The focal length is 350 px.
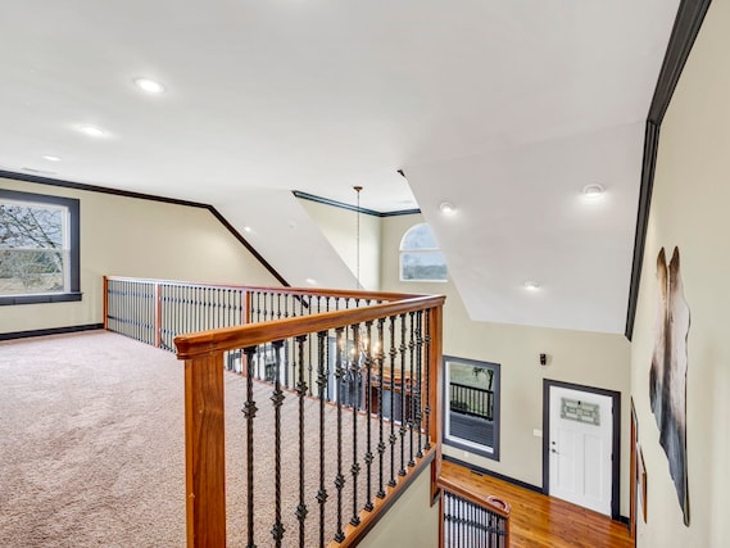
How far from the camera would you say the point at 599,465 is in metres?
5.11

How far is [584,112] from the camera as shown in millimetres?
2486

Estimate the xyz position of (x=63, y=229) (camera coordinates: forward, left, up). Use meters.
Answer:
(5.01, 4.24, 0.63)

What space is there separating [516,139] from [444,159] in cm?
76

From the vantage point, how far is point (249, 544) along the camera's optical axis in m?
1.08

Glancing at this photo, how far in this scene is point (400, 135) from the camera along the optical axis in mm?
3058

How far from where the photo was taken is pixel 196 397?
0.95 metres

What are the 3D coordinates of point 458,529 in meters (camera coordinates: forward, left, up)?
(3.66, -0.98, -2.67)

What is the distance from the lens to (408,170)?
12.9 feet

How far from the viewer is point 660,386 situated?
7.00 feet

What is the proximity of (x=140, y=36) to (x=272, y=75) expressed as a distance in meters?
0.69

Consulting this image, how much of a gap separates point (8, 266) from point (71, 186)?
1.29 meters

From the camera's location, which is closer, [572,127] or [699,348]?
[699,348]

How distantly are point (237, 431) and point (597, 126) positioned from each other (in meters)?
3.40

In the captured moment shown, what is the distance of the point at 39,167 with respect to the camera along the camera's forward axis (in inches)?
170

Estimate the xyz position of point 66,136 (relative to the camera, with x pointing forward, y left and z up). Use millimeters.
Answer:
(3334, 2800, 1288)

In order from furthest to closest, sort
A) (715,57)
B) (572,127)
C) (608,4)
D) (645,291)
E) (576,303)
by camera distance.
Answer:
(576,303) → (645,291) → (572,127) → (608,4) → (715,57)

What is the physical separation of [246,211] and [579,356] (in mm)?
5965

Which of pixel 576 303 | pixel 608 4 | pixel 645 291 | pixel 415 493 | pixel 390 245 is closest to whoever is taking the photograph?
pixel 608 4

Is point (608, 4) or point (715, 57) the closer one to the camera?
point (715, 57)

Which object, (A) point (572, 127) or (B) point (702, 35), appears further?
(A) point (572, 127)

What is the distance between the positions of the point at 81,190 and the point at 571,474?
837cm

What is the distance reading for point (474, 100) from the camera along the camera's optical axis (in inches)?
94.6
